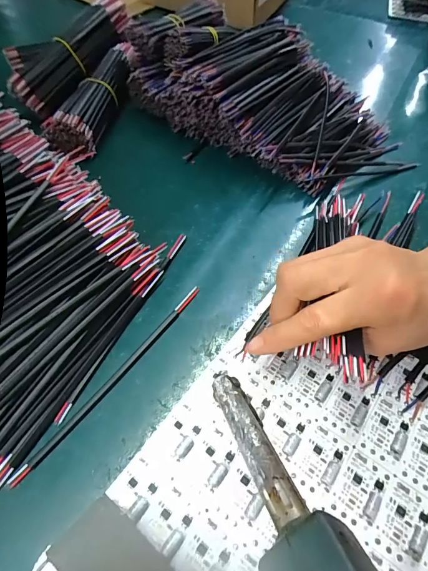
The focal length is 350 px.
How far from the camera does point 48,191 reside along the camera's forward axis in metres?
0.264

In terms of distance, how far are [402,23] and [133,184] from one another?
1.727ft

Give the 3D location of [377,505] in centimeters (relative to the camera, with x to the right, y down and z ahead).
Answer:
(9.1, 12.2, 19.5)

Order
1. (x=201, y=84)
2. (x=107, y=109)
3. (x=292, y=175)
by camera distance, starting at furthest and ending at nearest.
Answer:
1. (x=107, y=109)
2. (x=292, y=175)
3. (x=201, y=84)

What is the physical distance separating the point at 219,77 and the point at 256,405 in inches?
11.09

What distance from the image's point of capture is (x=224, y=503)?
0.197m

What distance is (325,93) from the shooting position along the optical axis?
375 millimetres

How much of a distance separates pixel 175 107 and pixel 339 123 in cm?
17.2

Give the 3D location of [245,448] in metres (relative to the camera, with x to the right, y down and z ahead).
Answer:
(0.013, 0.066, 0.143)

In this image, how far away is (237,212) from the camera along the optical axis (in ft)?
1.104

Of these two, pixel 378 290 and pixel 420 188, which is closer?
pixel 378 290

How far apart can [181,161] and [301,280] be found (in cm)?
22.8

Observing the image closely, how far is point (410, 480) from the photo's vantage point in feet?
0.663

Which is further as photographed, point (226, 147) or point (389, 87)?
point (389, 87)

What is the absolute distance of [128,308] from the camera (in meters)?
0.263

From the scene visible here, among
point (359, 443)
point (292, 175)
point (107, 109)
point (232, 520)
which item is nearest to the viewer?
point (232, 520)

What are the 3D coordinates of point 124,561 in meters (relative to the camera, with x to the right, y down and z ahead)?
(-0.043, 0.133, 0.169)

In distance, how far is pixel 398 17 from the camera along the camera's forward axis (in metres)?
0.568

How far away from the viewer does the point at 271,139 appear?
34.0 cm

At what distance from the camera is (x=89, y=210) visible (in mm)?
266

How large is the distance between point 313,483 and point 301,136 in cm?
29.6

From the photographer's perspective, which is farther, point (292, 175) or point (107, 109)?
point (107, 109)

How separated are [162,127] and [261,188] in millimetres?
149
